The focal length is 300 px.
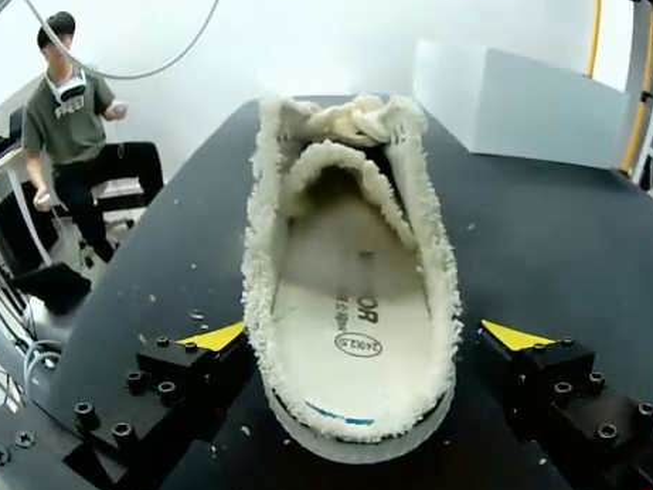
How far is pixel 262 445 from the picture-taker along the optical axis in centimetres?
10.2

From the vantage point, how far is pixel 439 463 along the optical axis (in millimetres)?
90

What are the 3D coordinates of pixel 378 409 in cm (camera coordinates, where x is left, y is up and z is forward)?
(-1.4, -5.0, 8.0)

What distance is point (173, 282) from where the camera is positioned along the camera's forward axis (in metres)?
0.179

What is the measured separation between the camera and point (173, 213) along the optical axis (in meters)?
0.247

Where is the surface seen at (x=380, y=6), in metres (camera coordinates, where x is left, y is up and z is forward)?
(-0.218, 1.150, 1.096)

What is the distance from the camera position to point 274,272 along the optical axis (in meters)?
0.110

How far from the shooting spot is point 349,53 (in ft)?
4.114

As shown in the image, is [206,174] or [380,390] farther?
[206,174]

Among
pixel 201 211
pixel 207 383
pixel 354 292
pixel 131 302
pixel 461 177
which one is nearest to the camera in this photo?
pixel 207 383

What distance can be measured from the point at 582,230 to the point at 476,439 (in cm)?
22.6

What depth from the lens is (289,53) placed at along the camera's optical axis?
49.37 inches

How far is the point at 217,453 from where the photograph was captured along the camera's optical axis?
0.097 m

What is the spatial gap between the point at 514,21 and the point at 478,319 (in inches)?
70.25

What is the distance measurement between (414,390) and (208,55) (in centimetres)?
165.9

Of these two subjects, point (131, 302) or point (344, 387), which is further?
point (131, 302)

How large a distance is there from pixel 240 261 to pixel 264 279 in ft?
0.328

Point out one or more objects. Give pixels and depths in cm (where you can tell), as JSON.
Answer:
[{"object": "insole", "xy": [346, 298], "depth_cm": 12.0}, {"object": "laces", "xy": [354, 115]}]
